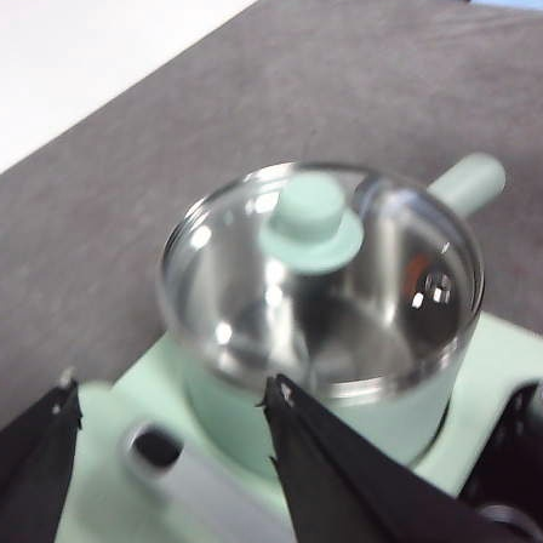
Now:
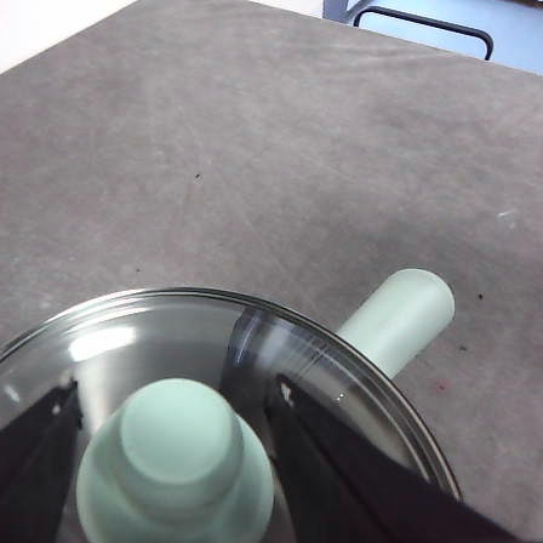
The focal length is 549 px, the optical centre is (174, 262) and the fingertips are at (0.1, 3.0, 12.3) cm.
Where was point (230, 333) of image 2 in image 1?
[351, 193]
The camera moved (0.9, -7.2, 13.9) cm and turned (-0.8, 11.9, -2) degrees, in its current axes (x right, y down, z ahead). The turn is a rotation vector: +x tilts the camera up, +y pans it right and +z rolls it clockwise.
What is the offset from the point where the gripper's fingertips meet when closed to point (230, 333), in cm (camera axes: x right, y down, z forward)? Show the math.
In image 1: (351, 193)
Lens distortion: small
With the camera's turn undone = (351, 193) rotated by (0.8, -11.9, 2) degrees = (234, 192)
Disparity in y = 192 - 333 = -141 px
Pixels from centre = 192 - 262 = -70 px
Depth = (focal length * move down - pixels from centre * move ahead) / disparity = (549 * (-7.2) - (-70) * 13.9) / (-141) = (-3952.8 - (-973)) / (-141) = -2979.8 / (-141) = 21.1 cm
Right of the camera = (x - centre x) * depth / focal length = (230 - 174) * 21.1 / 549 = 2.2 cm
Down from the camera = (y - centre y) * depth / focal length = (333 - 262) * 21.1 / 549 = 2.7 cm
From the fingertips = (right, down, depth) - fingertips = (2.2, 2.7, 21.1) - (0.1, 3.0, 12.3) = (2.1, -0.3, 8.8) cm
Between the fingers? no
